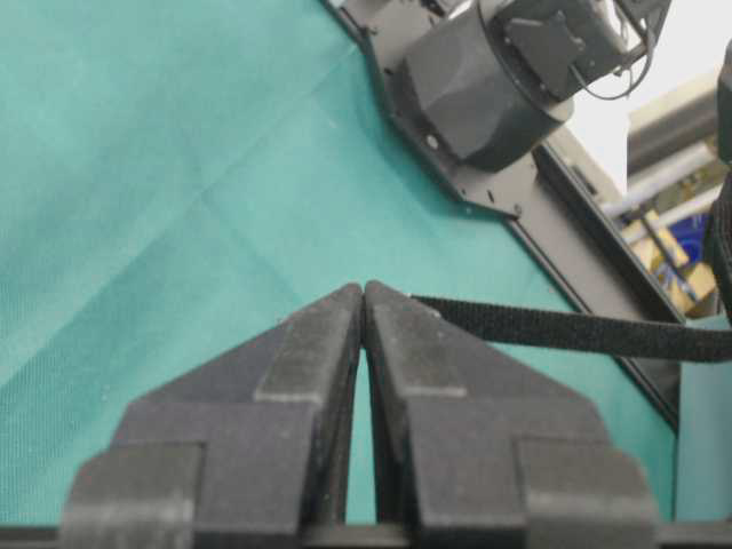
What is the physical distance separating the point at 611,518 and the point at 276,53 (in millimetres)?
466

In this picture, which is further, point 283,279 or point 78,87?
point 283,279

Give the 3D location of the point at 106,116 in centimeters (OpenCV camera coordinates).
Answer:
(-12.9, -8.5, 37.7)

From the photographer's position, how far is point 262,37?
0.498 metres

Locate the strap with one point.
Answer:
(572, 333)

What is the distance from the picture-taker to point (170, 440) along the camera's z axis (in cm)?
8.9

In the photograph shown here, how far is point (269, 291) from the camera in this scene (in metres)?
0.406

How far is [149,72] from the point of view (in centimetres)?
41.0

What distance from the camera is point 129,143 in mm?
379

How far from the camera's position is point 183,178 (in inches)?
15.56

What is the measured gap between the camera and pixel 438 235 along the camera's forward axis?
1.811 ft

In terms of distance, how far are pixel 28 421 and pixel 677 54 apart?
2.594 meters

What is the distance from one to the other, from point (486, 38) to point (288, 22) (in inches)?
5.70

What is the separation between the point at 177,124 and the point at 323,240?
109mm

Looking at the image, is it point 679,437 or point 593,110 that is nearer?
point 679,437

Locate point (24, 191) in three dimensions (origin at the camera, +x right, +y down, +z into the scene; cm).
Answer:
(-14.8, -4.1, 32.6)

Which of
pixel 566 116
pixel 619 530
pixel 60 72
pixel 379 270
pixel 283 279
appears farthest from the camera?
pixel 566 116

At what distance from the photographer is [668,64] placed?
2375mm
